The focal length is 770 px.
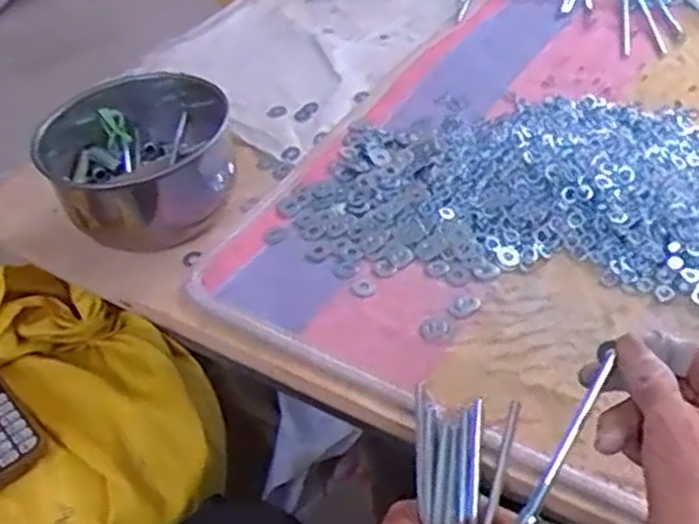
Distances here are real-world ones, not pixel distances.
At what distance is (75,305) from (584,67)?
21.75 inches

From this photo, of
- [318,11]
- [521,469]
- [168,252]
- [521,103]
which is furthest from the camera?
[318,11]

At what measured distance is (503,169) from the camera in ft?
2.122

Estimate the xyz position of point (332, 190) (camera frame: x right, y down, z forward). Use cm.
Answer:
(-1.5, -6.4, 68.3)

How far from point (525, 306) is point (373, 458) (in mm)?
264

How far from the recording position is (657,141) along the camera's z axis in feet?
2.226

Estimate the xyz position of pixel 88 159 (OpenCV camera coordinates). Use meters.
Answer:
(-0.232, -0.091, 0.684)

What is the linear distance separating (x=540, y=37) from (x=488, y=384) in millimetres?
493

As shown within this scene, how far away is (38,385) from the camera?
63.1cm

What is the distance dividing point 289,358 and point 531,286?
0.630 feet

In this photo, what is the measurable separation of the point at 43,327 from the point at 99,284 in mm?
63

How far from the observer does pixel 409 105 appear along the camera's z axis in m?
0.776

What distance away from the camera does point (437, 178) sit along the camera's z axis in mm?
669

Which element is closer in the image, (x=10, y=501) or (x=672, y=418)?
(x=672, y=418)

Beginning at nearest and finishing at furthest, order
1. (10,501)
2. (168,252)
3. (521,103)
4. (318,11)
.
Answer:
(10,501) < (168,252) < (521,103) < (318,11)

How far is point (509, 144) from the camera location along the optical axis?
680 mm

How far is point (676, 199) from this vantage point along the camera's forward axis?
606mm

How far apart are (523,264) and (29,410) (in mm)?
408

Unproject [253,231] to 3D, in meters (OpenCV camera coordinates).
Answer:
(-0.081, -0.026, 0.652)

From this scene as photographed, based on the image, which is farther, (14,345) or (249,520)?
(14,345)

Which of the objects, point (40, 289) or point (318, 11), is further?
point (318, 11)

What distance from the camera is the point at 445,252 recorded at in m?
0.612

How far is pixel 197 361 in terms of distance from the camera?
27.27 inches
